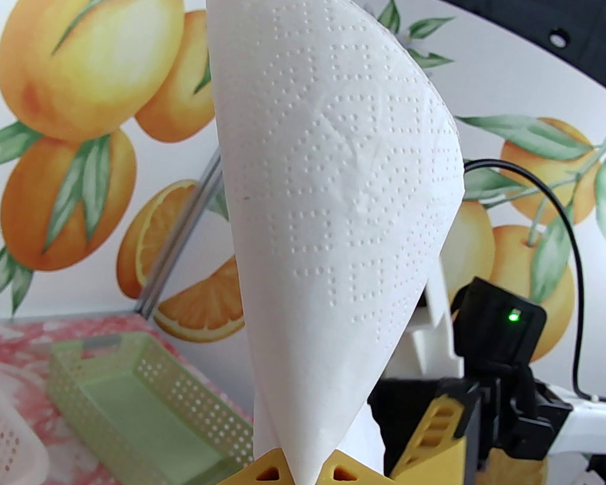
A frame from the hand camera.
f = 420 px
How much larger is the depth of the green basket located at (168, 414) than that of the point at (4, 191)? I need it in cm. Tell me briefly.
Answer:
Just about 13.2cm.
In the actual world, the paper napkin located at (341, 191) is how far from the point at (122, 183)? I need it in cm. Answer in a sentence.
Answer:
The distance is about 69.2cm.
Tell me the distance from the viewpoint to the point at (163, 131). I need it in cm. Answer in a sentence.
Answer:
I'd estimate 69.1cm.
